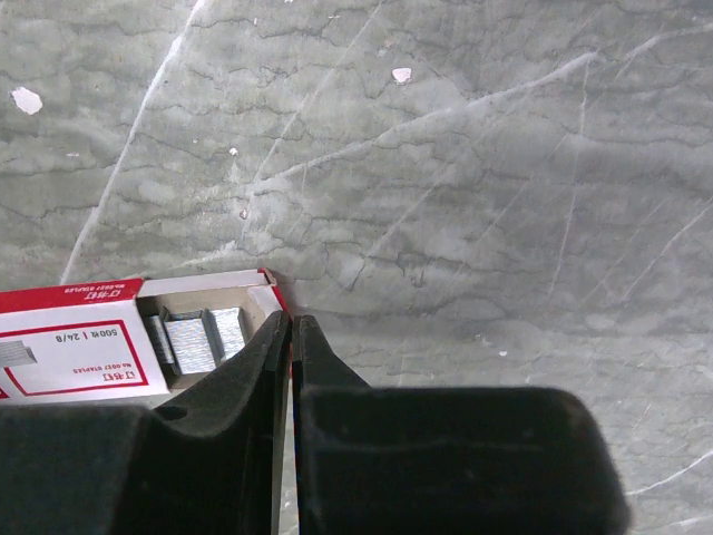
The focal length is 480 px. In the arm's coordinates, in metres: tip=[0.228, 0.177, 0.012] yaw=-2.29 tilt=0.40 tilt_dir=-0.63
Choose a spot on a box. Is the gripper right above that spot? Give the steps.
Box: pixel (54, 344)
Spot straight below the gripper: (293, 313)
Gap right in the image ≈ -0.073 m
Gap up in the image ≈ -0.004 m
Image right, in the arm's axes = (cos(yaw), sin(yaw)) = (cos(-2.29), sin(-2.29)) = (-0.659, -0.752)
Image up, in the arm's axes = (-sin(yaw), cos(yaw)) = (0.752, -0.659)
Move = gap right × image right + gap up × image up = -0.073 × (-0.659, -0.752) + (-0.004) × (0.752, -0.659) = (0.045, 0.058) m
Target = tip + move = (0.228, 0.177) + (0.045, 0.058) = (0.273, 0.235) m
Distance to move = √(0.045² + 0.058²) = 0.073 m
Lined up (within 0.02 m)? 0.073 ≥ 0.02, so no
